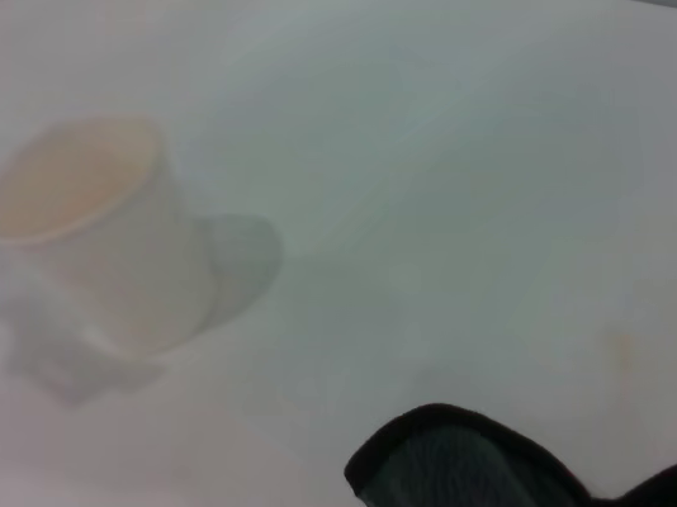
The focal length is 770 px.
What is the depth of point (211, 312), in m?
0.34
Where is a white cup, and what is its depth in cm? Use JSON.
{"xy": [145, 270], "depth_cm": 29.9}
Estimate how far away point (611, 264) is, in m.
0.31
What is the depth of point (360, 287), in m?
0.33
